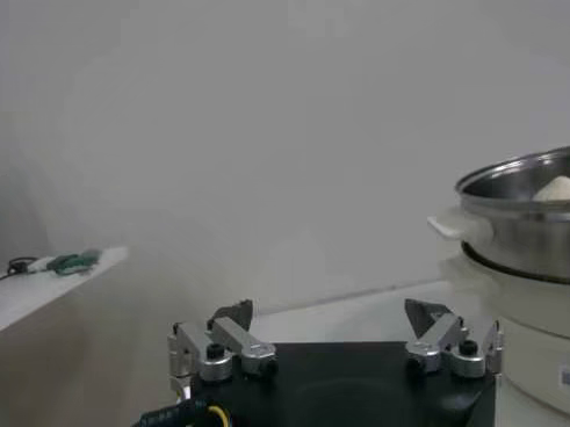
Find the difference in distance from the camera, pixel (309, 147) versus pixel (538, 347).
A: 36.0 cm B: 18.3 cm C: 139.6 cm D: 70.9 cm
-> A
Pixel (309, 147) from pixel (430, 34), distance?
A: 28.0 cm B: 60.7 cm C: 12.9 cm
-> A
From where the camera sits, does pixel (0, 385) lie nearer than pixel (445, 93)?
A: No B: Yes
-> A
